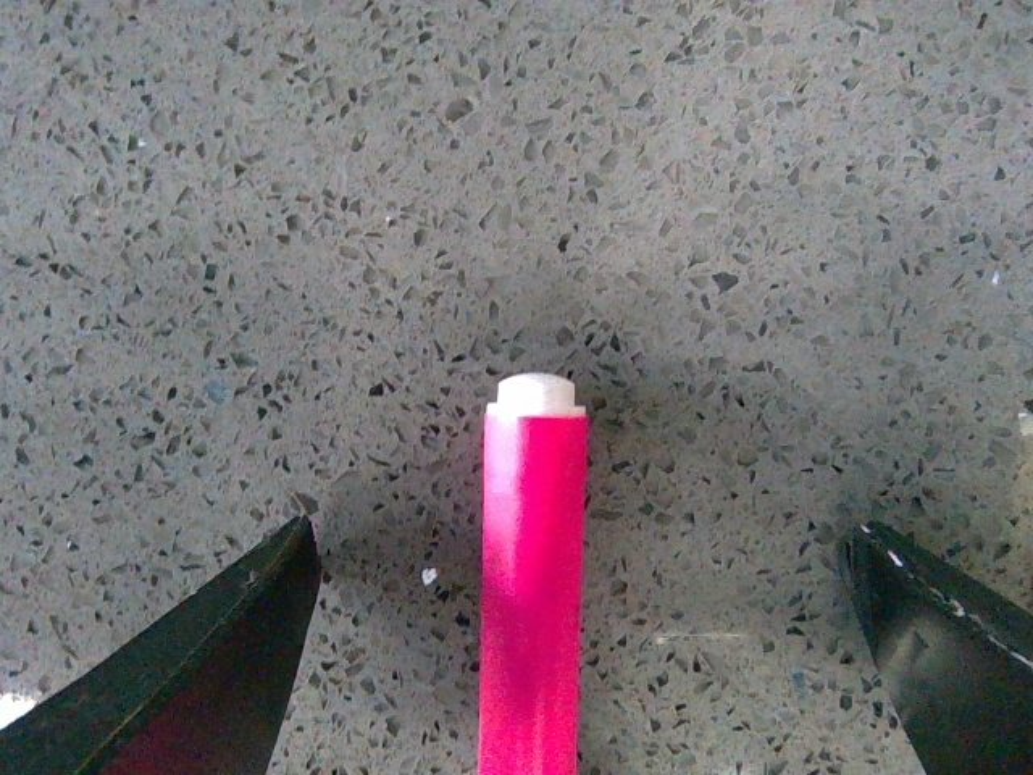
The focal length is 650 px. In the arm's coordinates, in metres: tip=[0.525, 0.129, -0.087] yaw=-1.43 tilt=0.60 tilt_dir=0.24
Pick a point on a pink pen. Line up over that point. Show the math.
Pink pen: pixel (536, 431)
Spot straight below the gripper: (568, 539)
Gap right in the picture ≈ -0.005 m
Gap up in the picture ≈ 0.017 m
Picture right, in the arm's axes = (cos(yaw), sin(yaw)) = (cos(-1.43), sin(-1.43)) = (0.140, -0.990)
Picture up, in the arm's axes = (-sin(yaw), cos(yaw)) = (0.990, 0.140)
Move = gap right * picture right + gap up * picture up = -0.005 * (0.140, -0.990) + 0.017 * (0.990, 0.140) = (0.016, 0.007) m
New position = tip + move = (0.525, 0.129) + (0.016, 0.007) = (0.541, 0.136) m
Distance to move = sqrt(0.016^2 + 0.007^2) = 0.017 m
Lined up already (within 0.02 m)? 0.017 < 0.02, so yes
